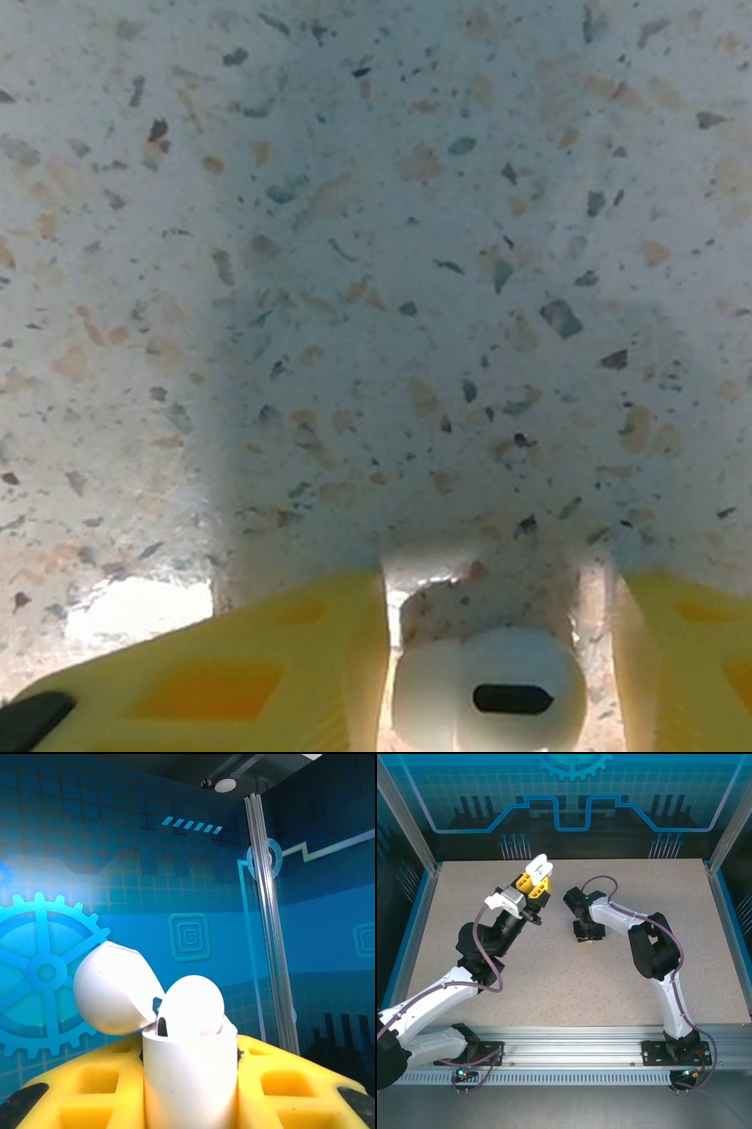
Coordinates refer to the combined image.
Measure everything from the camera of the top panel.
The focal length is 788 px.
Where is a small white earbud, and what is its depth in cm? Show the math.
Location: (488, 698)
Edge pixels: (394, 703), (586, 703)
Span in the image = 586 - 394 = 192 px
Physical span: about 2.2 cm
Distance from the camera = focal length * physical span / span in the image = 788 * 2.2 / 192 = 9.0 cm
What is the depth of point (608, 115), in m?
0.079
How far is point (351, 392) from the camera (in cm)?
8.5
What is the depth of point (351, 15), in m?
0.075
